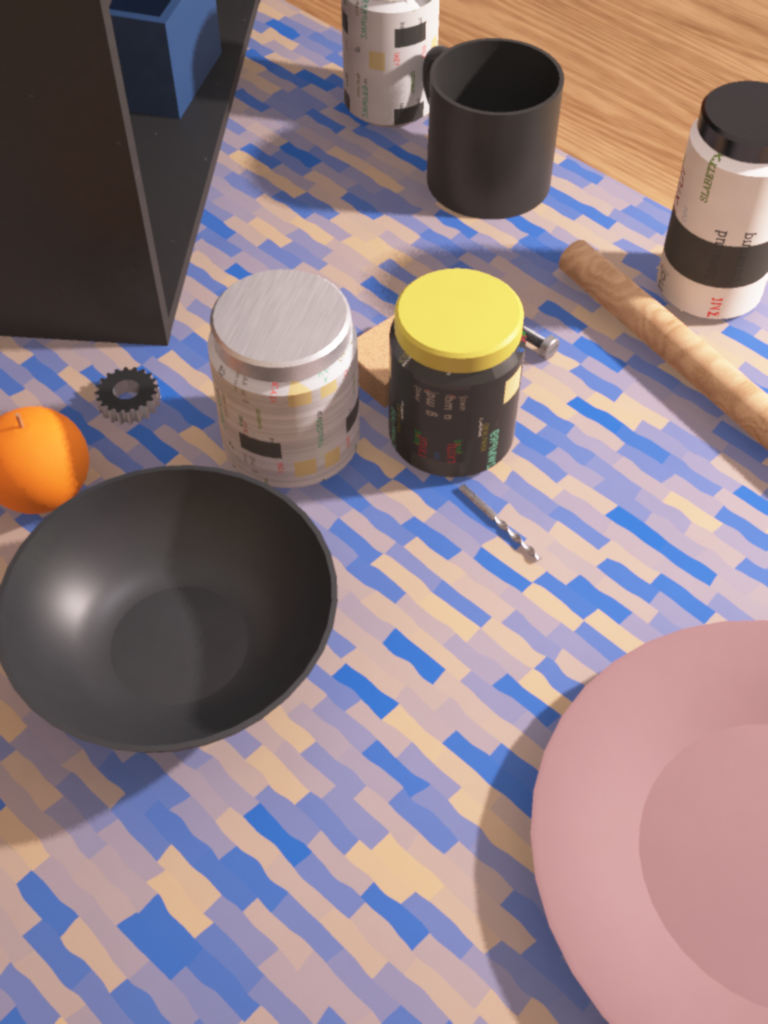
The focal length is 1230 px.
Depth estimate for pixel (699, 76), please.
about 84.5 inches
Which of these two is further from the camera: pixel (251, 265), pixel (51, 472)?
pixel (251, 265)
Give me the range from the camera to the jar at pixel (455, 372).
about 25.6 inches
